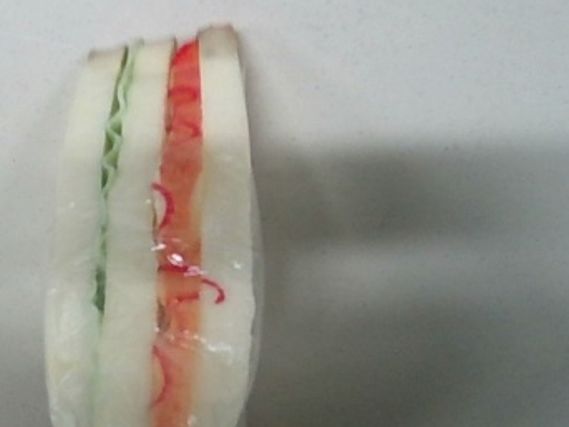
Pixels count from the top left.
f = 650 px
- distance camera to point 335,397: 228 mm
- point 398,198 camera range: 212 mm
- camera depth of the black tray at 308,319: No black tray in view
- range to the sandwich at 155,338: 132 mm
